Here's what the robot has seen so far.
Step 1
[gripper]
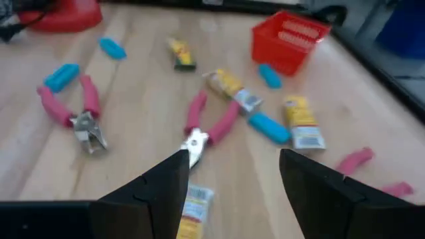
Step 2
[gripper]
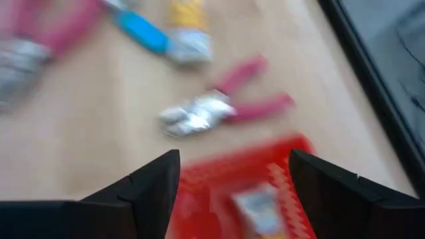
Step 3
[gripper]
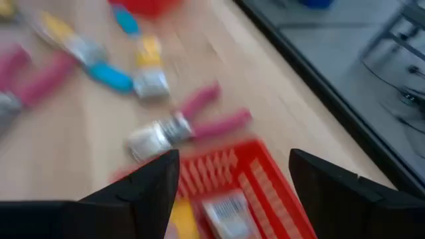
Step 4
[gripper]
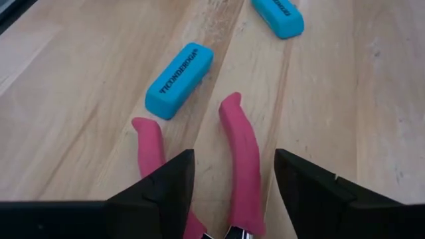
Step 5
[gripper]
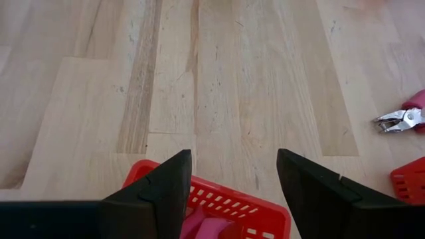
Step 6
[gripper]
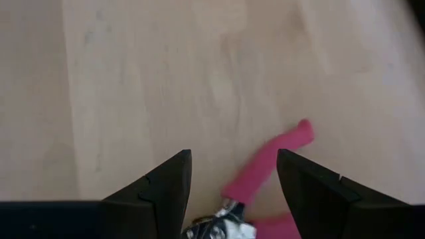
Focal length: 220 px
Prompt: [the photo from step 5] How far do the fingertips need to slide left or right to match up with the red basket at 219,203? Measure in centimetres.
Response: 0.6 cm left

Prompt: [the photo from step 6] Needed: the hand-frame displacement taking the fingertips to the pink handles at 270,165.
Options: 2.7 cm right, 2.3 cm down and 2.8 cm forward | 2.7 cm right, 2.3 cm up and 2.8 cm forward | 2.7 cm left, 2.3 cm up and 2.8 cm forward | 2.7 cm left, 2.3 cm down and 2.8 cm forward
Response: 2.7 cm right, 2.3 cm down and 2.8 cm forward

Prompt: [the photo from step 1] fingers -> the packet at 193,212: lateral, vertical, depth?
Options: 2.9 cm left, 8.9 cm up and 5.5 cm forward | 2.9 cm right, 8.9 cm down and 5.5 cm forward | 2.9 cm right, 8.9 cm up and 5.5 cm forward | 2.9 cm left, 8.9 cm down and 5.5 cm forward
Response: 2.9 cm left, 8.9 cm down and 5.5 cm forward

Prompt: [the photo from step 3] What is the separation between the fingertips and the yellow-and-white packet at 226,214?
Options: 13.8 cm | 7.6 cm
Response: 7.6 cm

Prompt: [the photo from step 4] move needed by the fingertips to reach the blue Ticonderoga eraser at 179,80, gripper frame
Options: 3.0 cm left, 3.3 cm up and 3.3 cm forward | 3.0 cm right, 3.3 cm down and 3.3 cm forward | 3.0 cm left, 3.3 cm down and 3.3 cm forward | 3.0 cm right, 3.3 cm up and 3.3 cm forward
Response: 3.0 cm left, 3.3 cm up and 3.3 cm forward

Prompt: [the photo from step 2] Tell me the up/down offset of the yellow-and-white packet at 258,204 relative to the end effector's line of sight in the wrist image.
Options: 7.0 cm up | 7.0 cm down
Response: 7.0 cm down

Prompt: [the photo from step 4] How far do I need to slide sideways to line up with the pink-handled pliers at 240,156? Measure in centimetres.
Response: 0.3 cm right

